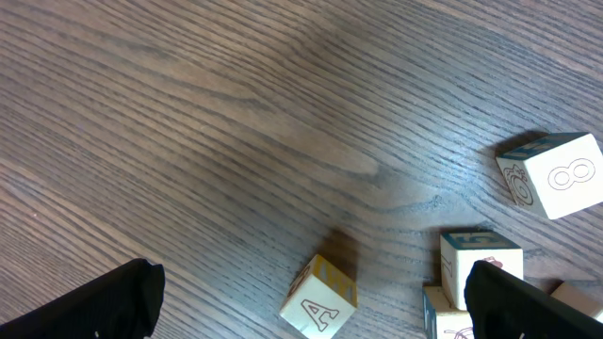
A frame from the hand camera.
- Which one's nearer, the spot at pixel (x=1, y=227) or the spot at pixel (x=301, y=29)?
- The spot at pixel (x=301, y=29).
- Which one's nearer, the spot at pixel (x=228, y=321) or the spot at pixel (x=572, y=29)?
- The spot at pixel (x=572, y=29).
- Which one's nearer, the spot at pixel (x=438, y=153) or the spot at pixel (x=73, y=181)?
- The spot at pixel (x=438, y=153).
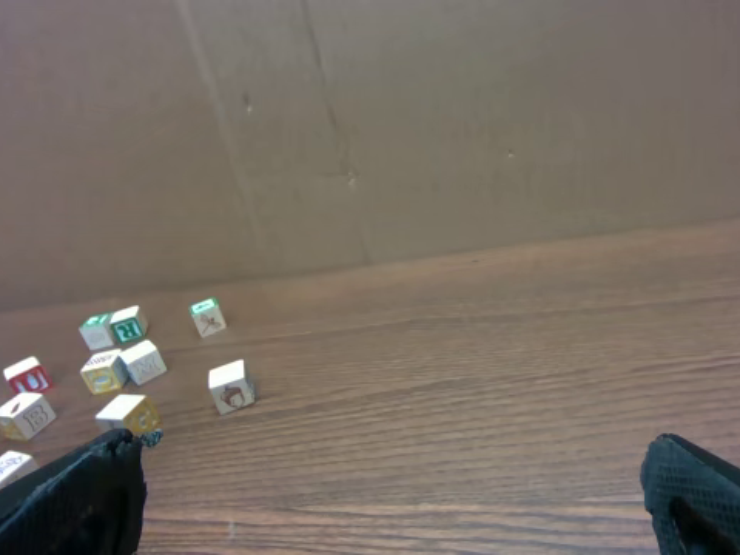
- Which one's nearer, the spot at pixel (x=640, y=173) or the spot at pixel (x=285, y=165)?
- The spot at pixel (x=640, y=173).
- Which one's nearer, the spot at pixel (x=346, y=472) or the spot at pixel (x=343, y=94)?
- The spot at pixel (x=346, y=472).
